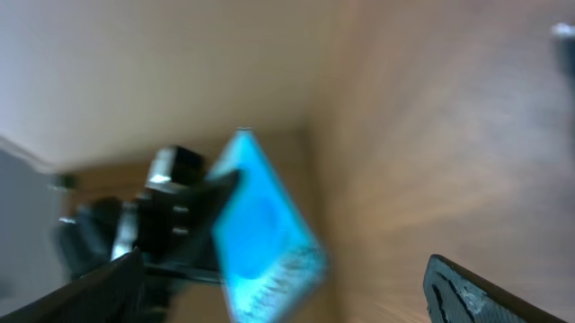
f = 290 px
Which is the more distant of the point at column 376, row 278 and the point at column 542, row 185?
That would be the point at column 376, row 278.

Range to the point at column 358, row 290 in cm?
Its depth is about 68.3 centimetres.

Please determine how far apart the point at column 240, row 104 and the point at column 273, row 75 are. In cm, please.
Best guess: 12.7 centimetres.

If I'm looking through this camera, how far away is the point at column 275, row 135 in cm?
Around 92.9 centimetres.

